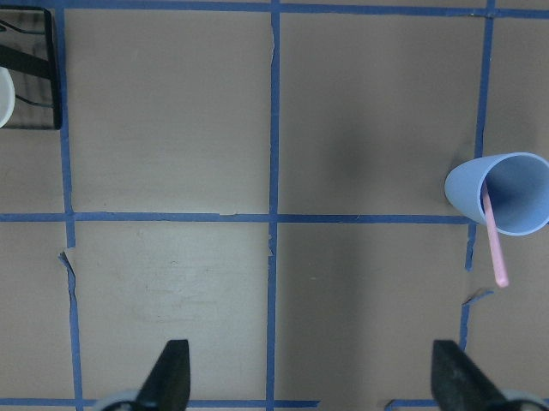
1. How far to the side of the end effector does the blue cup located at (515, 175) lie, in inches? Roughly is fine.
Right by 10 in
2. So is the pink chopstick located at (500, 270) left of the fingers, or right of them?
Right
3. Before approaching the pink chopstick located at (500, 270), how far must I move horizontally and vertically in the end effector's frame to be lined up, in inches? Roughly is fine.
Right by 7 in and down by 1 in
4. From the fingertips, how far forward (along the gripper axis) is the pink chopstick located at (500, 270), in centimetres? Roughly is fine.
20 cm
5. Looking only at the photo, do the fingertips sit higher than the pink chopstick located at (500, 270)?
No
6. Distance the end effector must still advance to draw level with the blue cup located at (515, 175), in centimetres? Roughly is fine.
28 cm
